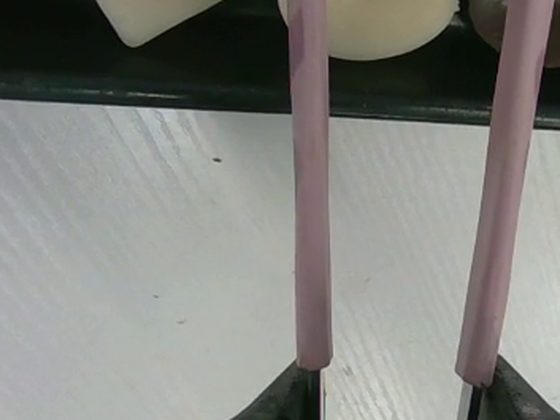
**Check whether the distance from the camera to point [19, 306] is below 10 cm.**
no

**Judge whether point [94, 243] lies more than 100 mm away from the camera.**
yes

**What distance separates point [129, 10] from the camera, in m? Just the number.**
0.152

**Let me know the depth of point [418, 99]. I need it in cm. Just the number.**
15.8

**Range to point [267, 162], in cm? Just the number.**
19.2

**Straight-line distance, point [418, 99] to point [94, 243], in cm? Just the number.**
10.0

